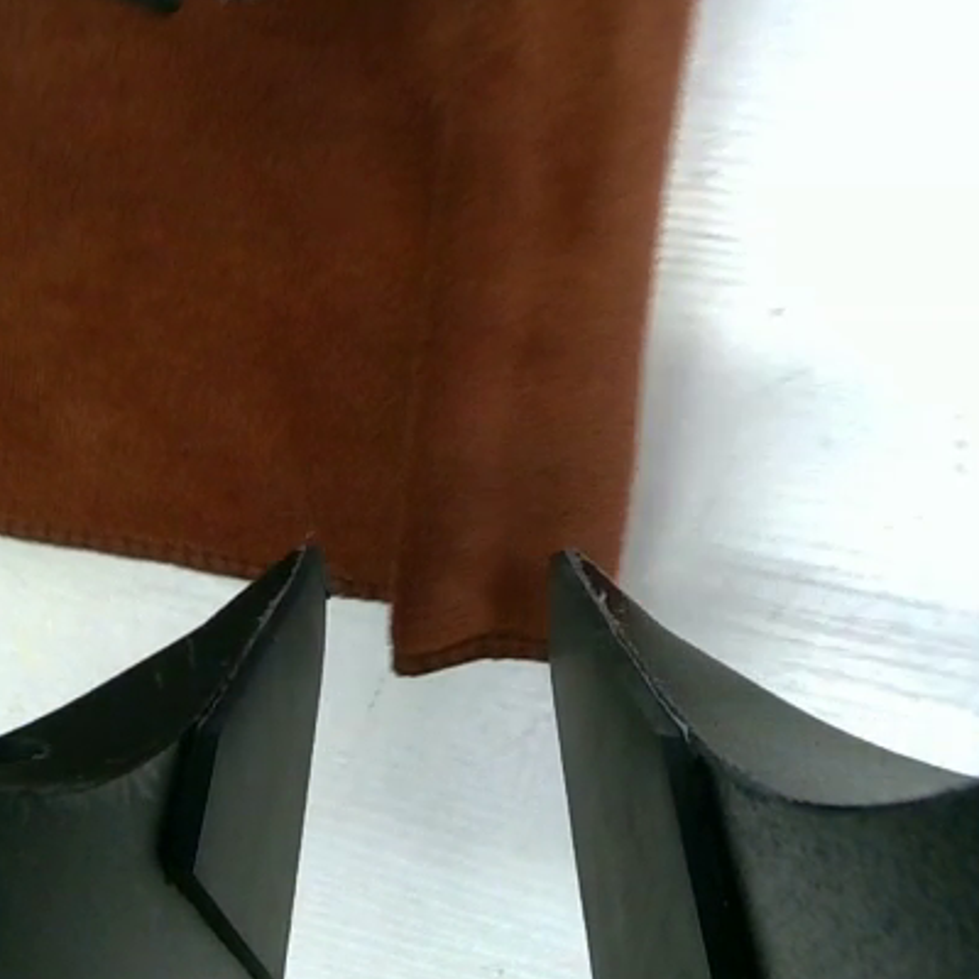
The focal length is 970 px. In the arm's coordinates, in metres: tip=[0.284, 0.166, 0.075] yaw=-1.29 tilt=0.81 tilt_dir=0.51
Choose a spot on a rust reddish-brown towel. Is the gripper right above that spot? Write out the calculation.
Rust reddish-brown towel: pixel (214, 285)
Spot straight below the gripper: (484, 531)
Offset right in the image ≈ -0.062 m
Offset up in the image ≈ 0.050 m
Image right, in the arm's axes = (cos(yaw), sin(yaw)) = (cos(-1.29), sin(-1.29)) = (0.277, -0.961)
Image up, in the arm's axes = (-sin(yaw), cos(yaw)) = (0.961, 0.277)
Move = offset right × image right + offset up × image up = -0.062 × (0.277, -0.961) + 0.050 × (0.961, 0.277) = (0.031, 0.073) m
Goal = tip + move = (0.284, 0.166) + (0.031, 0.073) = (0.315, 0.239) m
Distance to move = √(0.031² + 0.073²) = 0.079 m
Lined up (within 0.02 m)? 0.079 ≥ 0.02, so no
